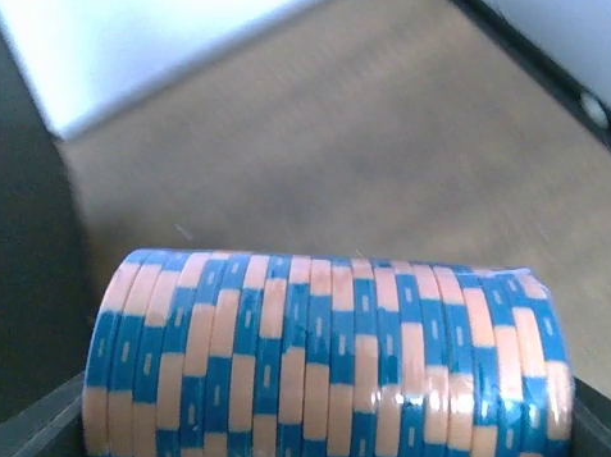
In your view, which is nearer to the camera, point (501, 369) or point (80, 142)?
point (501, 369)

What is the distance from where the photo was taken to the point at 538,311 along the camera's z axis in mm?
79

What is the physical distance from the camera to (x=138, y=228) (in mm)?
422

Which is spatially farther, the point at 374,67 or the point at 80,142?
the point at 80,142

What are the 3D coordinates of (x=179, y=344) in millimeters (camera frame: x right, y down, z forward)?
(-18, 17, 75)

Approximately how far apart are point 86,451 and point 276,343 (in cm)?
3.3

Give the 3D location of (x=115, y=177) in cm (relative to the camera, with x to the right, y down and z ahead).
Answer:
(-17.3, -4.7, 45.6)

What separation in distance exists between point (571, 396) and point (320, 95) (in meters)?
0.391

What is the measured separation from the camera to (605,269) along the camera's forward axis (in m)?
0.310

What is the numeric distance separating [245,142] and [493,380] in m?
0.382

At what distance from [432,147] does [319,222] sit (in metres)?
0.105

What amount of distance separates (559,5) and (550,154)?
0.133 m

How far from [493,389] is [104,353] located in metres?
0.057

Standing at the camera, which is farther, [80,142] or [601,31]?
[80,142]

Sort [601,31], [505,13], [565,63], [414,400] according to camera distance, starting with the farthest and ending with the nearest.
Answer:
[505,13]
[565,63]
[601,31]
[414,400]

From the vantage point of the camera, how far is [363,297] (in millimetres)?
79

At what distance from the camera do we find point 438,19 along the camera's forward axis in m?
0.440

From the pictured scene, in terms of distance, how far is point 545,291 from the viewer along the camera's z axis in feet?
0.274

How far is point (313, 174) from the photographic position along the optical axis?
400 millimetres

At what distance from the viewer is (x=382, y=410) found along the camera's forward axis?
0.072m

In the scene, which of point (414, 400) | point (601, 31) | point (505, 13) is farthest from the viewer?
point (505, 13)

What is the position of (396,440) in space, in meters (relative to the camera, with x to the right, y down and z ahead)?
(0.013, 0.030, 0.072)

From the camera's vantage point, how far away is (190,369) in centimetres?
7.4
